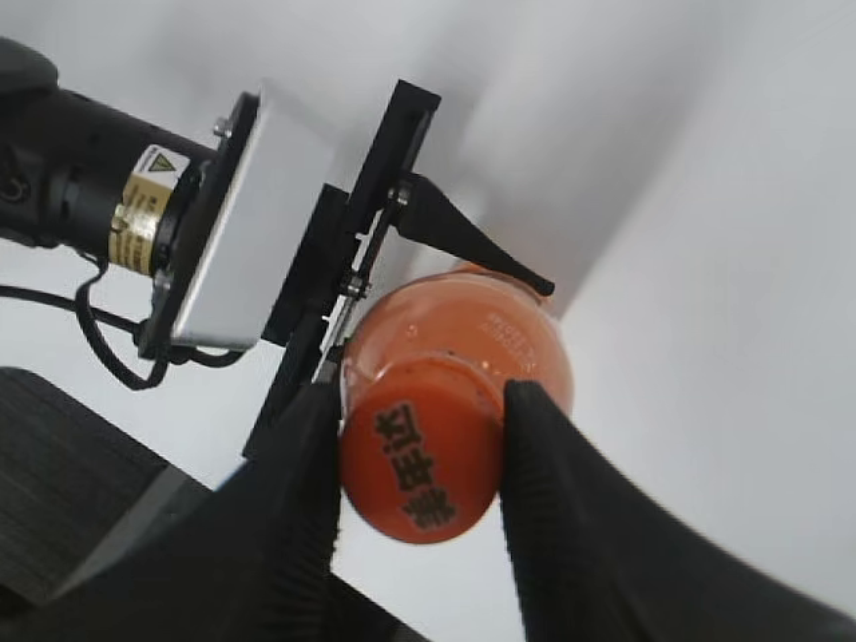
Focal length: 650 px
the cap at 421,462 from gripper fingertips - 1.0 cm
